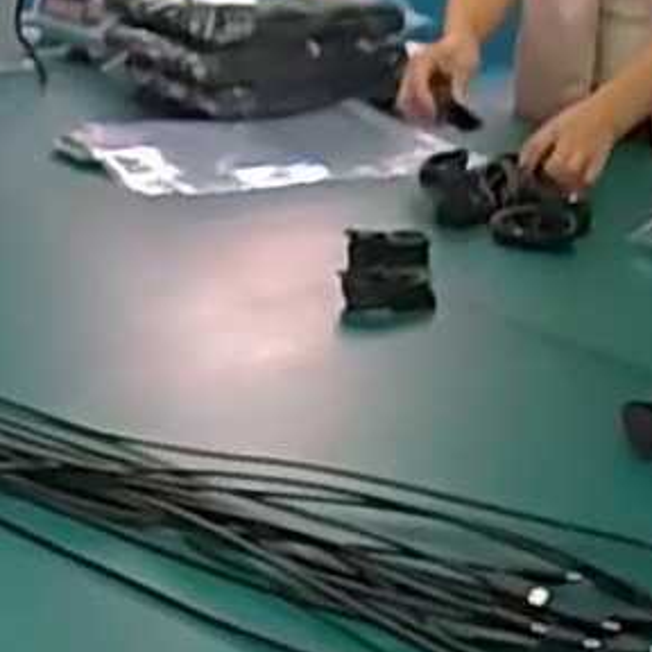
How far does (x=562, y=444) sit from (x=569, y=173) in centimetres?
57.1

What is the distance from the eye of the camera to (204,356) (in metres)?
0.978

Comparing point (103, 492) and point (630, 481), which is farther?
point (630, 481)

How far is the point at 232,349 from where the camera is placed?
97.2 cm

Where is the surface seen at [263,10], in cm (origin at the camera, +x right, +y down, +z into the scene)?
(-7.2, -36.3, 163.7)

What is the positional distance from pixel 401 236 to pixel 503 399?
1.075 feet

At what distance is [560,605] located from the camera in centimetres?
62.7

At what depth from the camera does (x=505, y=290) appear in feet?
3.705

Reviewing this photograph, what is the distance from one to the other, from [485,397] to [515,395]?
0.019m

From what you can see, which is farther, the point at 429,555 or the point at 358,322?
the point at 358,322

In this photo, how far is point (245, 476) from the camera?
723 mm

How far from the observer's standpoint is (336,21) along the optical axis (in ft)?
5.504

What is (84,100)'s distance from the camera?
1695 mm

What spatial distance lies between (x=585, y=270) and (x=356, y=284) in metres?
0.237

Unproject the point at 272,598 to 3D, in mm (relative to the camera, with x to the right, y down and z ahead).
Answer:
(-25, 127, 637)

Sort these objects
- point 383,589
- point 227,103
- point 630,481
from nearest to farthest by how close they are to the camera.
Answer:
point 383,589, point 630,481, point 227,103

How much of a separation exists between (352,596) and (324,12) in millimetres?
1148

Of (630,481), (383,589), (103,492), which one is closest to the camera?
(383,589)

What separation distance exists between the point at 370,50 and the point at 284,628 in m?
1.192

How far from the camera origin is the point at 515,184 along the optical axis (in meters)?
1.320

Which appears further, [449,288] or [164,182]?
[164,182]

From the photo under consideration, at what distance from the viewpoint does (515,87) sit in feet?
5.653

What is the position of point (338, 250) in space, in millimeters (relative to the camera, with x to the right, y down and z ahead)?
(10, -61, 1139)
